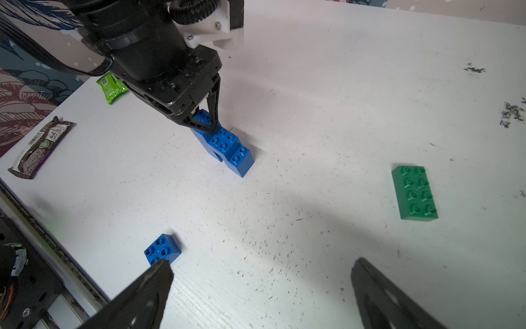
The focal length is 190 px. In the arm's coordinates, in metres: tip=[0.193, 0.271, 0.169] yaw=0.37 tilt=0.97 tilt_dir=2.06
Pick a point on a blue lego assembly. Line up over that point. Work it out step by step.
Blue lego assembly: at (228, 148)
Going straight down, the gripper lands at: (283, 268)
Gap right in the image ≈ -0.065 m
Gap up in the image ≈ 0.136 m
Image right, in the arm's axes = (cos(yaw), sin(yaw)) = (cos(0.37), sin(0.37)) = (0.932, 0.362)
Image up, in the arm's axes = (-sin(yaw), cos(yaw)) = (-0.362, 0.932)
Move = gap right * image right + gap up * image up = -0.065 * (0.932, 0.362) + 0.136 * (-0.362, 0.932) = (-0.110, 0.103) m
New position = tip + move = (0.193, 0.271) + (-0.110, 0.103) = (0.083, 0.374) m
Length of the move = sqrt((-0.110)^2 + 0.103^2) = 0.151 m
Already lined up (within 0.02 m)? 0.151 >= 0.02, so no
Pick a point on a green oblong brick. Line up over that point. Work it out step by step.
Green oblong brick: at (415, 193)
Going straight down, the gripper lands at: (283, 268)
Gap right in the image ≈ 0.168 m
Gap up in the image ≈ 0.079 m
Image right, in the arm's axes = (cos(yaw), sin(yaw)) = (cos(0.37), sin(0.37)) = (0.932, 0.362)
Image up, in the arm's axes = (-sin(yaw), cos(yaw)) = (-0.362, 0.932)
Move = gap right * image right + gap up * image up = 0.168 * (0.932, 0.362) + 0.079 * (-0.362, 0.932) = (0.128, 0.134) m
New position = tip + move = (0.193, 0.271) + (0.128, 0.134) = (0.321, 0.405) m
Length of the move = sqrt(0.128^2 + 0.134^2) = 0.185 m
Already lined up (within 0.02 m)? 0.185 >= 0.02, so no
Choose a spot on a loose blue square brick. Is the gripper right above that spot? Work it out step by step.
Loose blue square brick: at (163, 250)
Going straight down, the gripper lands at: (283, 268)
Gap right in the image ≈ -0.155 m
Gap up in the image ≈ 0.020 m
Image right, in the arm's axes = (cos(yaw), sin(yaw)) = (cos(0.37), sin(0.37)) = (0.932, 0.362)
Image up, in the arm's axes = (-sin(yaw), cos(yaw)) = (-0.362, 0.932)
Move = gap right * image right + gap up * image up = -0.155 * (0.932, 0.362) + 0.020 * (-0.362, 0.932) = (-0.152, -0.037) m
New position = tip + move = (0.193, 0.271) + (-0.152, -0.037) = (0.041, 0.234) m
Length of the move = sqrt((-0.152)^2 + (-0.037)^2) = 0.156 m
Lined up (within 0.02 m)? 0.156 >= 0.02, so no
